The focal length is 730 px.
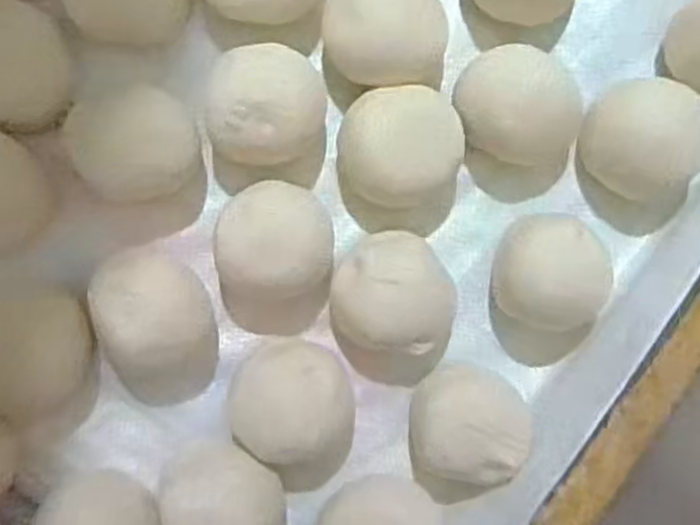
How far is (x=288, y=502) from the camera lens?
35.2 centimetres

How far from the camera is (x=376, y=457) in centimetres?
35.6

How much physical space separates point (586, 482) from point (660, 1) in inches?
9.09

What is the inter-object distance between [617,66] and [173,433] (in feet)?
0.902

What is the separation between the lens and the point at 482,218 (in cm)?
36.0

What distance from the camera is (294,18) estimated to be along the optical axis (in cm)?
32.5

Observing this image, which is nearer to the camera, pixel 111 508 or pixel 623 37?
pixel 111 508

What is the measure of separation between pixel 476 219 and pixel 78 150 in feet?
0.613

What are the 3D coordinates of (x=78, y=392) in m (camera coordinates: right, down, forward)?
(-0.121, 0.057, 0.325)

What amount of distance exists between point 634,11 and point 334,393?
0.236 metres

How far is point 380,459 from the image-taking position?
14.03 inches

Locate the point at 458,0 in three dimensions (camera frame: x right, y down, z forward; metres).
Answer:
(0.053, -0.128, 0.355)

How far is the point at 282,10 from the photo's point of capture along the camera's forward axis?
31.8 centimetres

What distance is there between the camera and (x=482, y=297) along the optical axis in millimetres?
361

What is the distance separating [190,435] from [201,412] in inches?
0.43

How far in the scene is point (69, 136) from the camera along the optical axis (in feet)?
0.995

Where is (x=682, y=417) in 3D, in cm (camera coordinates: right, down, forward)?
(17.7, 8.2, 40.4)

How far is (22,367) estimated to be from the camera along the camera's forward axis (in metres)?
0.314

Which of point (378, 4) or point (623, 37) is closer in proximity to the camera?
point (378, 4)

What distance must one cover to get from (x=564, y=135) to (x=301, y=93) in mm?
122
